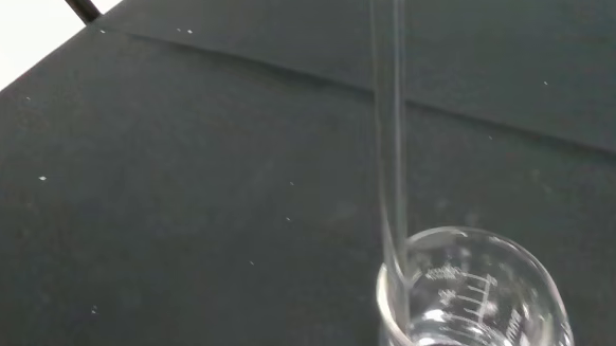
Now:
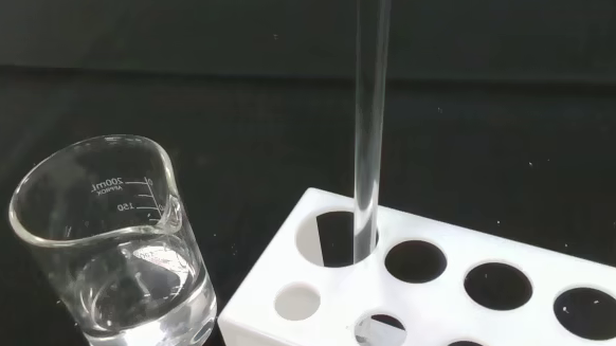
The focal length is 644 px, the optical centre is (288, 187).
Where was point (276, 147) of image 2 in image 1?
[559, 227]
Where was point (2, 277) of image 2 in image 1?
[270, 310]
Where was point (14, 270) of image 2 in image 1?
[281, 304]
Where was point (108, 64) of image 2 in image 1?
[360, 81]
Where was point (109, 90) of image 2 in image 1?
[364, 113]
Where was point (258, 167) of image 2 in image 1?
[540, 247]
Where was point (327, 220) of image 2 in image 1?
out of view
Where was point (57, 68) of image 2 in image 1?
[307, 74]
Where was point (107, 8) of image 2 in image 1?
[354, 13]
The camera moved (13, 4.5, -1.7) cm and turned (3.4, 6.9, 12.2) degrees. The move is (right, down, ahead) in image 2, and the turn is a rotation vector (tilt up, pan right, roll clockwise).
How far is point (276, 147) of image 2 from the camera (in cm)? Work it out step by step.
Match in image 1: (559, 227)
Lens distortion: small
With the camera's turn undone = (559, 227) rotated by (-3.4, -6.9, -12.2) degrees = (479, 215)
Shift in x = 479 − 276 = 203 px
Pixels from centre = 479 − 288 = 191 px
Depth = (focal length × move right − pixels from centre × move ahead) / shift = (644 × 13 − 191 × (-1.7)) / 203 = (8372 − (-324.7)) / 203 = 8696.7 / 203 = 42.8 cm
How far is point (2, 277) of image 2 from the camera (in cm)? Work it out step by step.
Match in image 1: (270, 310)
Lens distortion: small
With the camera's turn undone = (270, 310) rotated by (-3.4, -6.9, -12.2) degrees = (223, 360)
Shift in x = 223 − 2 = 221 px
Pixels from centre = 223 − 288 = -65 px
Depth = (focal length × move right − pixels from centre × move ahead) / shift = (644 × 13 − (-65) × (-1.7)) / 221 = (8372 − 110.5) / 221 = 8261.5 / 221 = 37.4 cm
